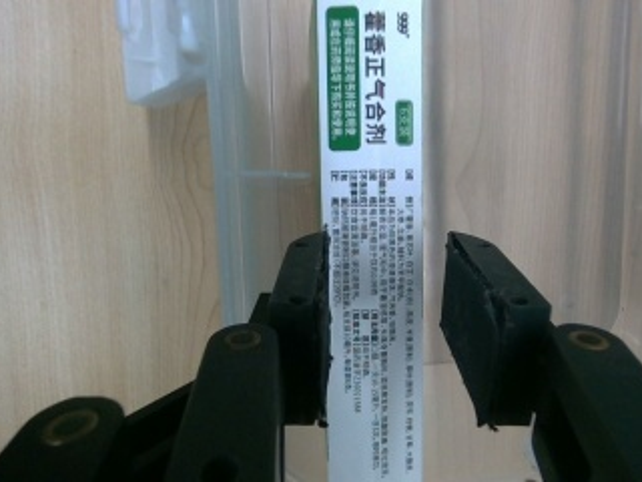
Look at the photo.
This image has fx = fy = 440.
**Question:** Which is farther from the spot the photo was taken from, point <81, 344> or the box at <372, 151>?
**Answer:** point <81, 344>

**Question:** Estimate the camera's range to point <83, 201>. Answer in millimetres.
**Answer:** 206 millimetres

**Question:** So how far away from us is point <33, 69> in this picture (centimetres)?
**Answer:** 20.0 centimetres

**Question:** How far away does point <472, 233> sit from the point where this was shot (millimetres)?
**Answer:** 210 millimetres

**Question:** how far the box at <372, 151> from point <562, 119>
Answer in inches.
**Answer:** 5.6 inches

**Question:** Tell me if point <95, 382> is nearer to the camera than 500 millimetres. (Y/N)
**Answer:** Y

